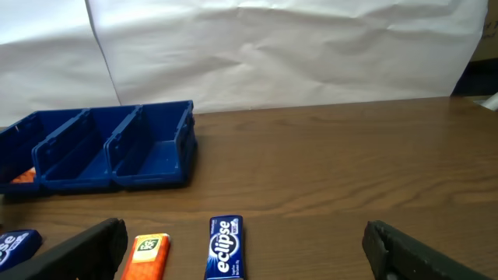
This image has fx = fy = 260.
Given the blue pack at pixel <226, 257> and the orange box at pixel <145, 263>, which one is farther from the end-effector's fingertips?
The orange box.
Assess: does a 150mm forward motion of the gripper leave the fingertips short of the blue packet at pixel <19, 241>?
No.
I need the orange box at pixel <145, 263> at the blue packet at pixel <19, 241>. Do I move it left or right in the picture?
Left.
